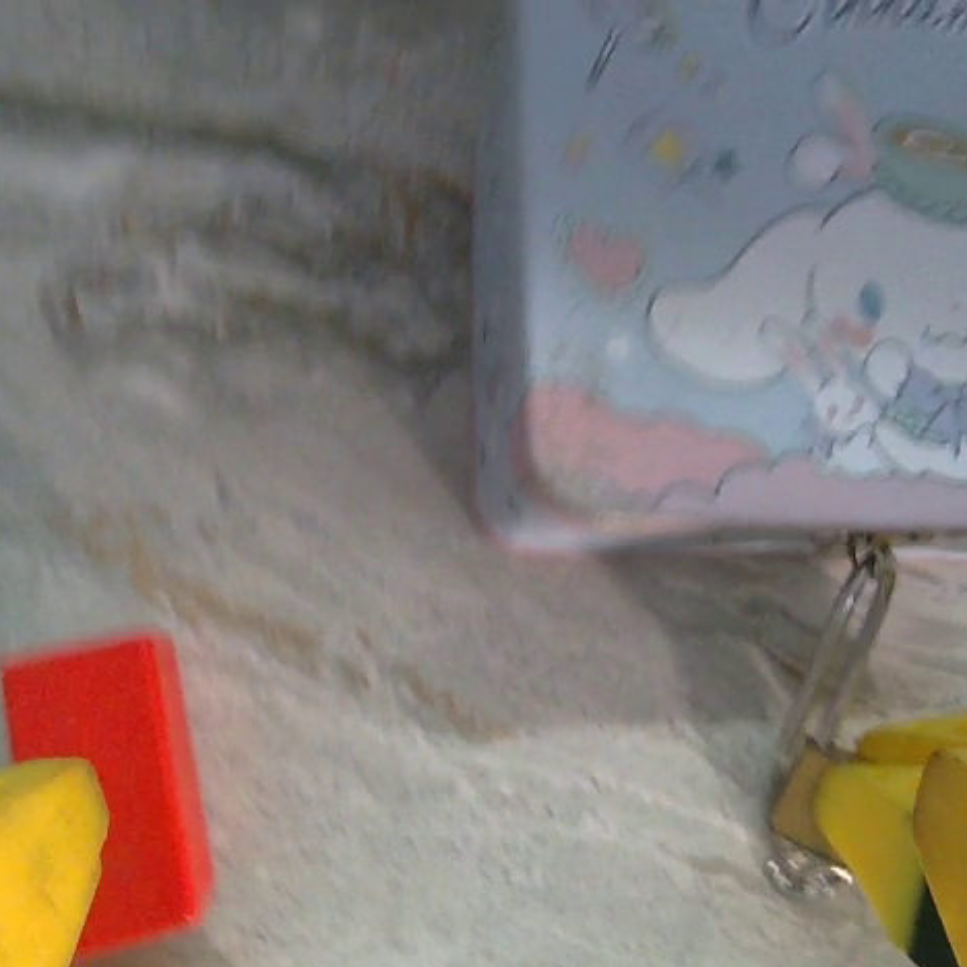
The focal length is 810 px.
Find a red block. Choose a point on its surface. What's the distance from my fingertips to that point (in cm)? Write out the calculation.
Where the fingertips would meet: at (505, 802), depth ~ 9.3 cm
Red block: at (100, 701), depth ~ 16.2 cm
Ahead = object depth - fingertip depth = 16.2 - 9.3 = 6.9 cm
Right of the fingertips ~ -8.0 cm
Down from the fingertips ~ 0.6 cm
Total distance = sqrt(ahead**2 + right**2 + down**2) = sqrt(6.9**2 + (-8.0)**2 + 0.6**2) = 10.6 cm
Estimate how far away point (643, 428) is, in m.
0.147
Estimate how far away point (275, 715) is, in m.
0.197
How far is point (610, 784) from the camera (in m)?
0.210
